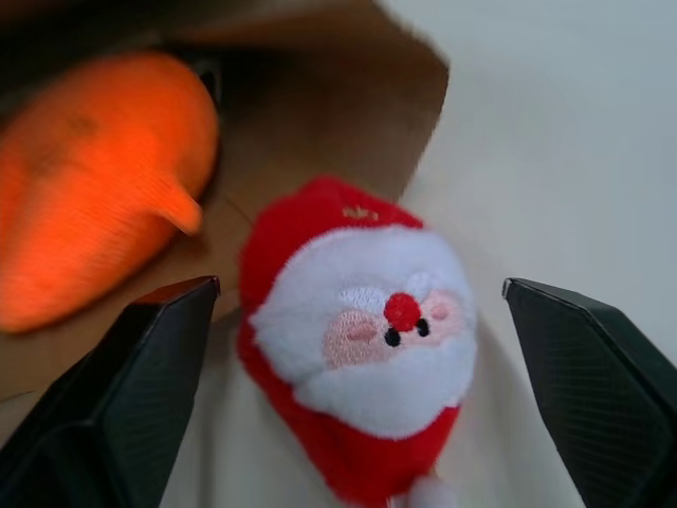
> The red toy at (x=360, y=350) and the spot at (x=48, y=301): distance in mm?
About 91 millimetres.
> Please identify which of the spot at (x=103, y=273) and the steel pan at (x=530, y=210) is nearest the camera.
Steel pan not found.
